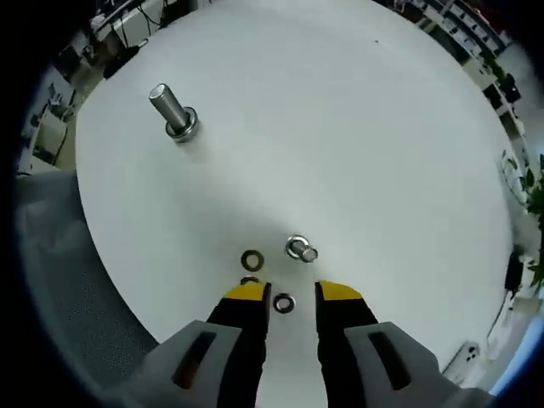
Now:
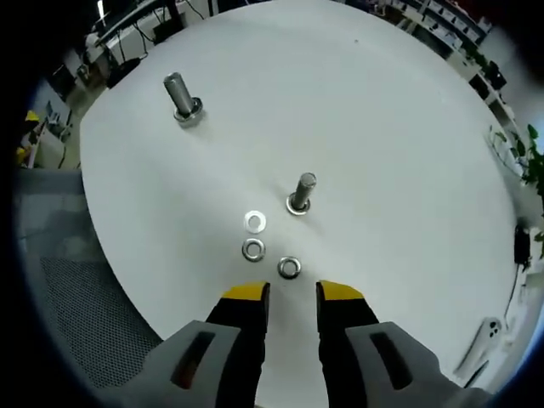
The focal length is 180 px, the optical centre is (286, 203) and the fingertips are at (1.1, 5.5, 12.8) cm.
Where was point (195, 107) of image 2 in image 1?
[188, 121]
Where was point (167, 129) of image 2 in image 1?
[160, 143]
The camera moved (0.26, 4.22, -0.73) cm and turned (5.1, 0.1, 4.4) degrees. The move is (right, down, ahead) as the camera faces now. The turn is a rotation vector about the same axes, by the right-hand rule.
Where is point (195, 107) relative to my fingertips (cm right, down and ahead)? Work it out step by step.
Same point in image 1: (188, 121)
Lens distortion: too large to triangulate
Depth by eye ≈ 16.2 cm
Right of the camera ≈ -10.2 cm
Down from the camera ≈ -10.8 cm
From the fingertips = (right, down, depth) − fingertips = (-10.2, -10.8, 16.2) − (1.1, 5.5, 12.8) = (-11.3, -16.3, 3.4) cm
If I closed now, would that point be between the fingertips? no
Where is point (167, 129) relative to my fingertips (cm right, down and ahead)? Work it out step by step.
Same point in image 1: (160, 143)
Lens distortion: too large to triangulate
Depth by eye ≈ 17.3 cm
Right of the camera ≈ -14.8 cm
Down from the camera ≈ -9.2 cm
From the fingertips = (right, down, depth) − fingertips = (-14.8, -9.2, 17.3) − (1.1, 5.5, 12.8) = (-15.9, -14.7, 4.5) cm
If I closed now, would that point be between the fingertips? no
